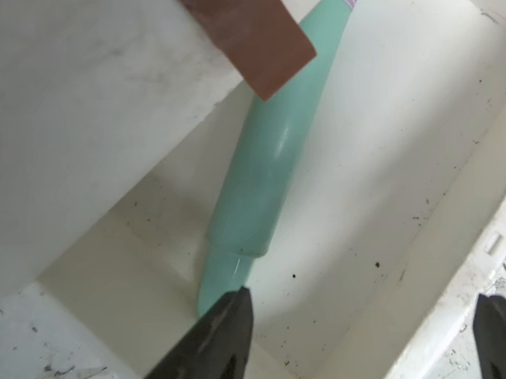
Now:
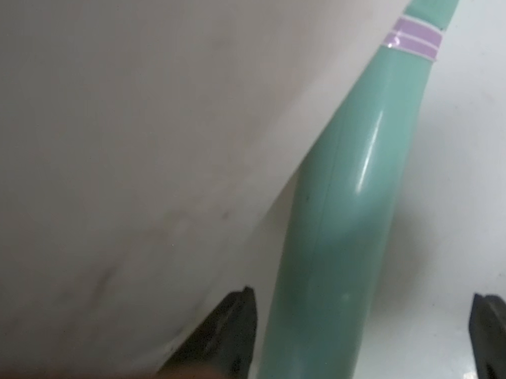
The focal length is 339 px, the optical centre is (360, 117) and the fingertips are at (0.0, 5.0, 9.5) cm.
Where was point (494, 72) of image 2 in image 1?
[385, 28]
